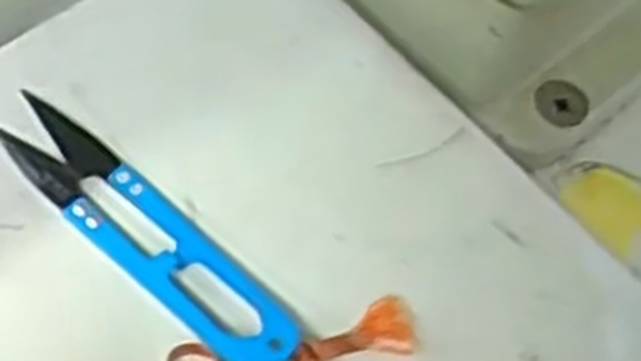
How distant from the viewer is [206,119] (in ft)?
1.07

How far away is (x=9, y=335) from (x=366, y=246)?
9.3cm

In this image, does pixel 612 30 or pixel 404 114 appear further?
pixel 612 30

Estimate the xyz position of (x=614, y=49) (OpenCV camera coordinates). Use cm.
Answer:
(8.6, -3.9, 36.8)

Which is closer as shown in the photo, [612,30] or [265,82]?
[265,82]

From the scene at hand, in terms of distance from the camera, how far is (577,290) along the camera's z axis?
31.2 cm

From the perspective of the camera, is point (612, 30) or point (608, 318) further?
point (612, 30)

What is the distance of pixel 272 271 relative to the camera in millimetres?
310

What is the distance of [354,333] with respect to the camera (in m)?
0.30

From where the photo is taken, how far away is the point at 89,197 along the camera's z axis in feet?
1.03

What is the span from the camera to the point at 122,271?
304mm

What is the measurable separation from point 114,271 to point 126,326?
0.01 meters

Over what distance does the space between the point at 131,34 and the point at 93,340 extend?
88 mm

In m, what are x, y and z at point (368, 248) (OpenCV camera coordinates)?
(0.012, 0.017, 0.314)

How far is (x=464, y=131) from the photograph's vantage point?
0.33m

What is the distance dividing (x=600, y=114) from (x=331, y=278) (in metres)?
0.11

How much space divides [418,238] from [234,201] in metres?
0.05

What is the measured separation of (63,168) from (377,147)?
0.274 ft

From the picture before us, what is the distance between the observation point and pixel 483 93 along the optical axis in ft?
1.14

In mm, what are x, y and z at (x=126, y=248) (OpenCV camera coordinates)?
(-49, 17, 306)

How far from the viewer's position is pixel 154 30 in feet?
1.10
